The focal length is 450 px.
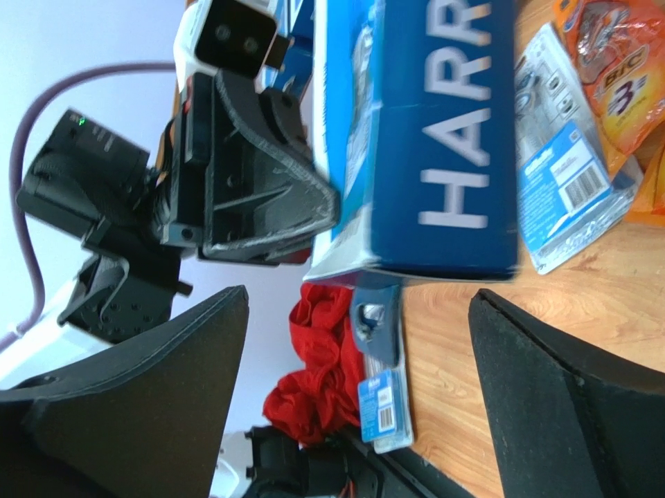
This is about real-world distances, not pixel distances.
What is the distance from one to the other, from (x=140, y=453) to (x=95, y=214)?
24.0 cm

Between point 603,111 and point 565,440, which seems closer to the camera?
point 565,440

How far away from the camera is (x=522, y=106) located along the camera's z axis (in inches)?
15.14

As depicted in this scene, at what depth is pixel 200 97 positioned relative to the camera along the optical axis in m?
0.24

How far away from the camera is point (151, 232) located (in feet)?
1.00

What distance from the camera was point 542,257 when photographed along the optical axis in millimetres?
337

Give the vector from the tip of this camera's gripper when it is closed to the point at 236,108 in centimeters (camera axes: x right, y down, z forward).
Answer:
(-5.6, -8.8, 8.0)

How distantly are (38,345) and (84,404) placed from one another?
1.104ft

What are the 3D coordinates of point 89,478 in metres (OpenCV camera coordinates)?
(-0.036, 0.034, 0.068)

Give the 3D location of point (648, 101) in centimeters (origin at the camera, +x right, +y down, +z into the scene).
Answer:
(18.4, -8.6, 24.7)

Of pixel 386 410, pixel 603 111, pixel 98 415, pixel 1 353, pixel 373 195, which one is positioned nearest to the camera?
pixel 98 415

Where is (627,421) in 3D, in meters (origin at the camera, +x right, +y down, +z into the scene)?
(0.040, 0.023, 0.058)

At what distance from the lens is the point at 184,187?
0.781 feet

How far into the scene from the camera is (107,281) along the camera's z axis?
0.32 metres

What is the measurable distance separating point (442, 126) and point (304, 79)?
40.7cm

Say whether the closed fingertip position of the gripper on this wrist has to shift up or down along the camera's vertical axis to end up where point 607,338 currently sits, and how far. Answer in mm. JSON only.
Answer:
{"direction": "down", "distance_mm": 42}

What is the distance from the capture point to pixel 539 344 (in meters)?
0.09

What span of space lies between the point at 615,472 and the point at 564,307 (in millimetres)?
287

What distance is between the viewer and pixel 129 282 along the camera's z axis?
31.1 centimetres

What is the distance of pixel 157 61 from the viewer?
2.677ft

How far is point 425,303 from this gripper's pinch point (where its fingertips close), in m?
0.36

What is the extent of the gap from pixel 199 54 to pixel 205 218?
101 millimetres

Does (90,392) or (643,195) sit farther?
(643,195)

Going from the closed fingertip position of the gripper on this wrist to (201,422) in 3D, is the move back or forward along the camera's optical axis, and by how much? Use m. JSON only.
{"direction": "back", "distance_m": 0.038}

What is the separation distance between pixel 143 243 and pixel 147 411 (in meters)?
0.26

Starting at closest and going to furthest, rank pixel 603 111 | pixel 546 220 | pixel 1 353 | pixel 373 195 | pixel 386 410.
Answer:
pixel 373 195 < pixel 603 111 < pixel 546 220 < pixel 1 353 < pixel 386 410

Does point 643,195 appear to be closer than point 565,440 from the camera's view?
No
